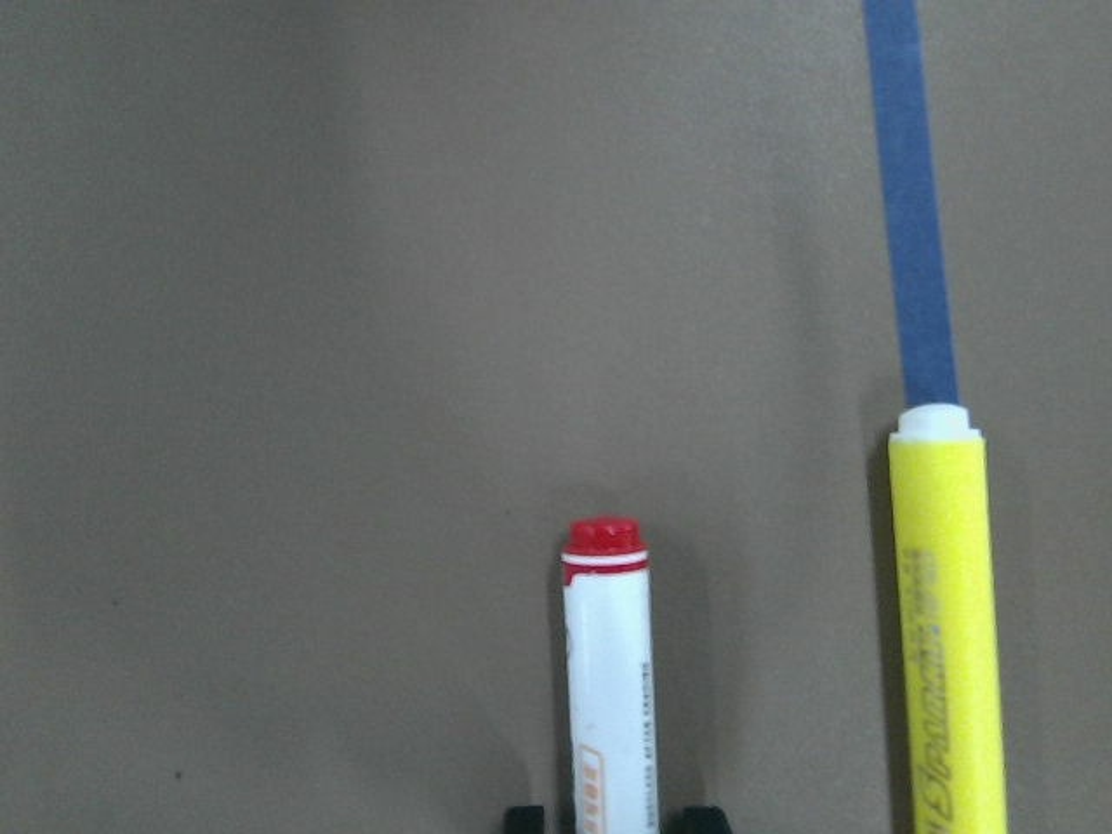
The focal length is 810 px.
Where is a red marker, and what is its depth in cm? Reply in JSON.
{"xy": [608, 694], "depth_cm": 14.0}
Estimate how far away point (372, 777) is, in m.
0.156
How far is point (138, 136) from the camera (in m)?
0.158
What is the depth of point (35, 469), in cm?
15.9
